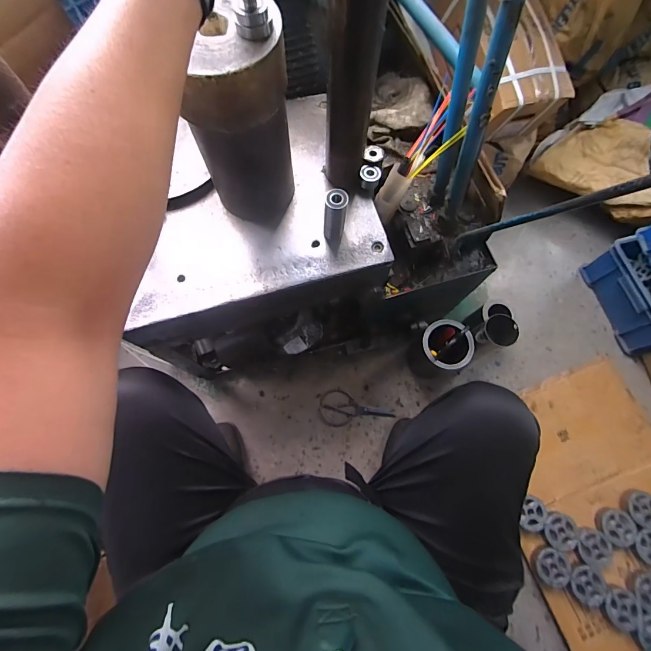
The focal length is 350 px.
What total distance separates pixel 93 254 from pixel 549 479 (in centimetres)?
107.8

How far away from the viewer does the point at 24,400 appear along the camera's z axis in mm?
178

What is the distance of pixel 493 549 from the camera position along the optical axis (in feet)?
1.497

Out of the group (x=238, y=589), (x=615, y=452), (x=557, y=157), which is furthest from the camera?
(x=557, y=157)

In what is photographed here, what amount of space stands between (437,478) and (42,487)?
0.425m

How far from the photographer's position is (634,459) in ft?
2.942

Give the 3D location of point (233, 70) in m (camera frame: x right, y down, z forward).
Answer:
(-0.094, -0.260, 0.355)

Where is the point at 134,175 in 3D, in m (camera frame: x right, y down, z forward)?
(-0.117, -0.092, 0.213)

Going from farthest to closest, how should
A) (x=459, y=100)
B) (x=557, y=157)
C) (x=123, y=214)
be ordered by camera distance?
(x=557, y=157)
(x=459, y=100)
(x=123, y=214)

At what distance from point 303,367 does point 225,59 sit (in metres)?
0.720

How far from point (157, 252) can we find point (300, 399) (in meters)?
0.535

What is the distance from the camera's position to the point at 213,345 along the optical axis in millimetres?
920

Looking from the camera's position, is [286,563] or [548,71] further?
[548,71]

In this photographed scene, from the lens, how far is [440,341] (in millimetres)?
859

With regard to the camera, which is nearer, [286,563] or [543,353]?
[286,563]

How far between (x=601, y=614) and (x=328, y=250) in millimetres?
1027

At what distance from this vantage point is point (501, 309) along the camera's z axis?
34.91 inches

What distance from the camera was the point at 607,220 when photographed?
42.78 inches

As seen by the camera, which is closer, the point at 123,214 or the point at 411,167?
the point at 123,214

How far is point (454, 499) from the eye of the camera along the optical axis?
0.449 meters

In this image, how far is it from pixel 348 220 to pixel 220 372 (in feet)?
1.885

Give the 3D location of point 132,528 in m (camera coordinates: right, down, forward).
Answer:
(-0.267, 0.281, 0.481)

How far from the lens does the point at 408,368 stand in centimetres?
98.0
